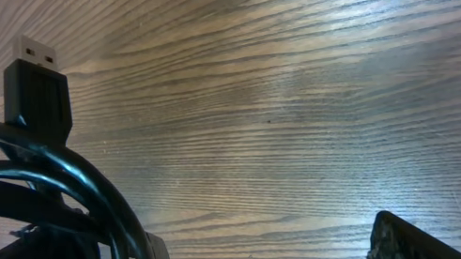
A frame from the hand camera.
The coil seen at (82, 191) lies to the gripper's left.
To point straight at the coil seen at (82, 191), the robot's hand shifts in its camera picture up.
